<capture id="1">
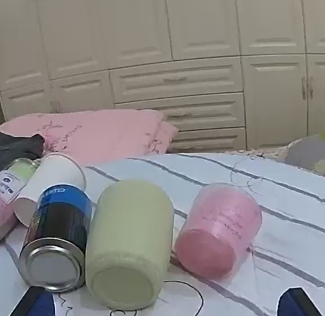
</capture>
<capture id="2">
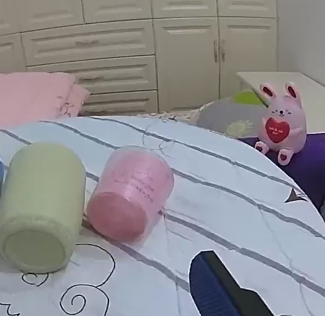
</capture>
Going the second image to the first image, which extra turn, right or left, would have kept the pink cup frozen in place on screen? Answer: Right
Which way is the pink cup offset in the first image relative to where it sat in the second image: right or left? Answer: Right
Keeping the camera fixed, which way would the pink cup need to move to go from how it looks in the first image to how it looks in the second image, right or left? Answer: Left
